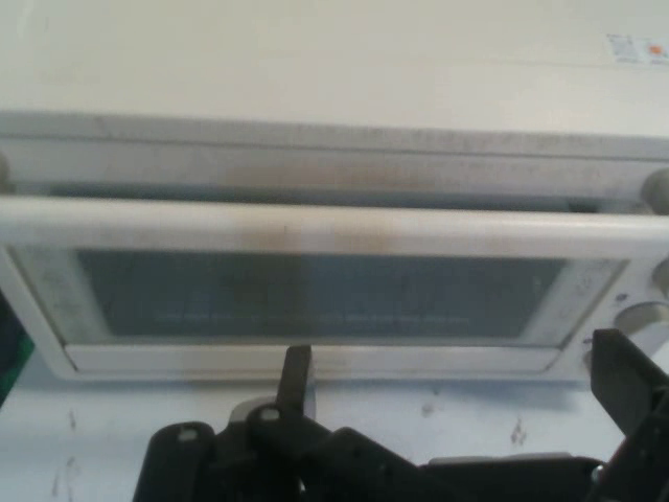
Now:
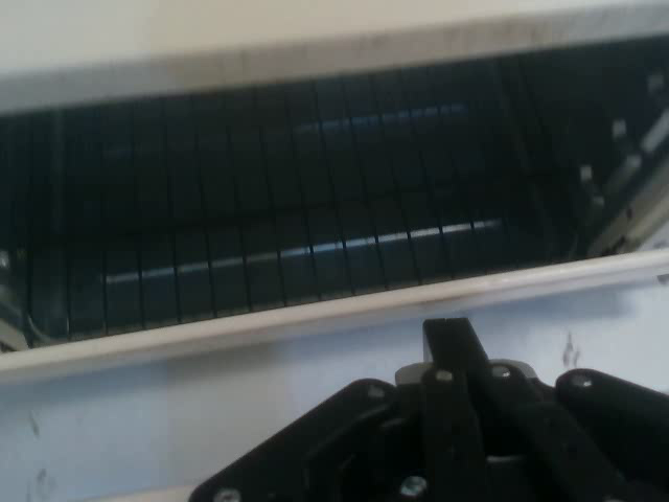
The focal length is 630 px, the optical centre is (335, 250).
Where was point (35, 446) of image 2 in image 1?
[71, 436]
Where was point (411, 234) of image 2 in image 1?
[399, 319]
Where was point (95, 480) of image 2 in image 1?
[114, 472]
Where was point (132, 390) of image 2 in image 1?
[156, 406]
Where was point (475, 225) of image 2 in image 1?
[452, 319]
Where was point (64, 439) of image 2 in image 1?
[95, 435]
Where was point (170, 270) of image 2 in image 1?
[204, 317]
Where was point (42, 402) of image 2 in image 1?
[84, 403]
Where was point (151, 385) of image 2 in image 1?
[172, 404]
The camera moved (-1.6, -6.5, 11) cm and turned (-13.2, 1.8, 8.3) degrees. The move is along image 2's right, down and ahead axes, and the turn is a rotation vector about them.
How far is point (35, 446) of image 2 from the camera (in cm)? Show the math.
Same point in image 1: (71, 436)
Lens distortion: small
Without the rotation = (71, 436) rotated by (13.2, -1.8, -8.3) degrees = (79, 323)
Shift in y = 323 - 446 = -123 px
Pixels from centre = 323 - 250 = 73 px
Depth = (focal length × move down - pixels from centre × move ahead) / shift = (630 × (-6.5) - 73 × 11) / (-123) = (-4095 - 803) / (-123) = -4898 / (-123) = 39.8 cm
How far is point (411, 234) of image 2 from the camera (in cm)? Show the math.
Same point in image 1: (399, 319)
Lens distortion: small
Without the rotation = (399, 319) rotated by (13.2, -1.8, -8.3) degrees = (378, 165)
Shift in y = 165 - 234 = -69 px
Pixels from centre = 165 - 250 = -85 px
Depth = (focal length × move down - pixels from centre × move ahead) / shift = (630 × (-6.5) - (-85) × 11) / (-69) = (-4095 - (-935)) / (-69) = -3160 / (-69) = 45.8 cm
